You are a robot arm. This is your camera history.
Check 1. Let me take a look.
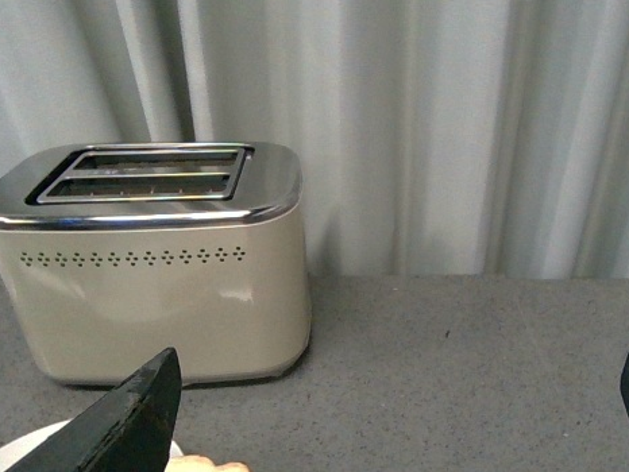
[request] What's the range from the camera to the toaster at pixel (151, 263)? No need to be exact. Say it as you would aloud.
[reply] sixteen inches
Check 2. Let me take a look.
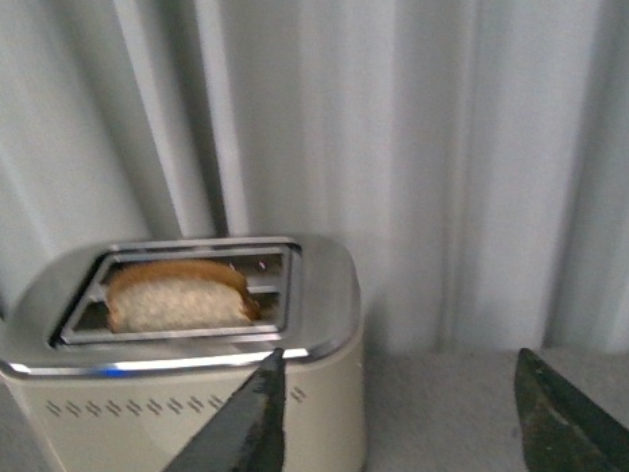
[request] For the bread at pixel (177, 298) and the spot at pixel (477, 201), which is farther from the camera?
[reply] the spot at pixel (477, 201)
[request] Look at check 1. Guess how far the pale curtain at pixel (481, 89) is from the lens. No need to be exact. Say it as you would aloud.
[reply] twenty-one inches
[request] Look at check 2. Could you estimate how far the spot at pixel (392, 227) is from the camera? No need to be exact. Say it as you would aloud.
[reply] twenty inches
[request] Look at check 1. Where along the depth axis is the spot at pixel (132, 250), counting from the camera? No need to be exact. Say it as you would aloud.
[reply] sixteen inches
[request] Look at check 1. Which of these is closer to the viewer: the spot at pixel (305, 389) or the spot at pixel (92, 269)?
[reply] the spot at pixel (92, 269)
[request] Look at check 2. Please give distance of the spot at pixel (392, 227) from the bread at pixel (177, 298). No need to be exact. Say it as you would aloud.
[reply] nine inches
